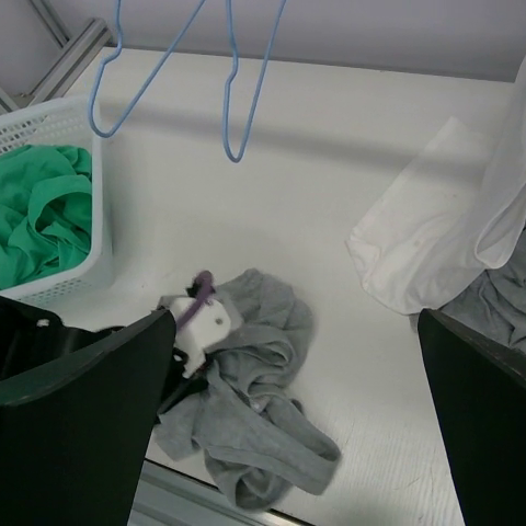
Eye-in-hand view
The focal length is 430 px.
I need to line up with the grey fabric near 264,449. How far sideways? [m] left 0.034m
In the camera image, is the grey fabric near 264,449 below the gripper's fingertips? yes
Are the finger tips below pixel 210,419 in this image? no
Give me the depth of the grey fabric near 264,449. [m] ~0.443m
